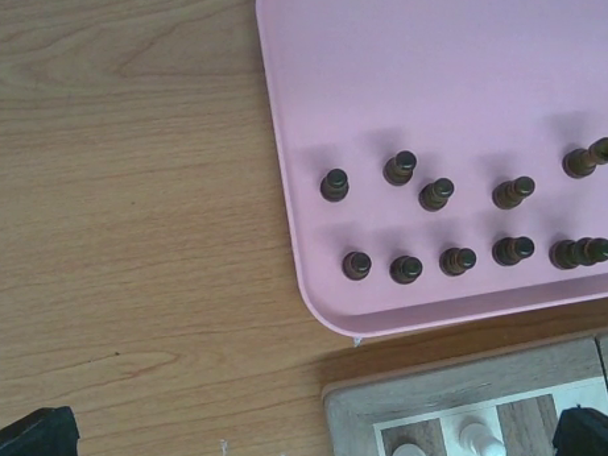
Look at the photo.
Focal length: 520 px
The z-distance from the camera to the spot at [356, 377] is 11 inches.
The z-distance from the camera to the spot at [335, 356] is 11 inches.
The z-distance from the camera to the spot at [426, 106] is 12 inches.
The z-distance from the camera to the spot at [115, 360] is 11 inches.
The z-distance from the camera to the spot at [456, 178] is 12 inches.
The z-distance from the camera to the spot at [329, 125] is 12 inches.
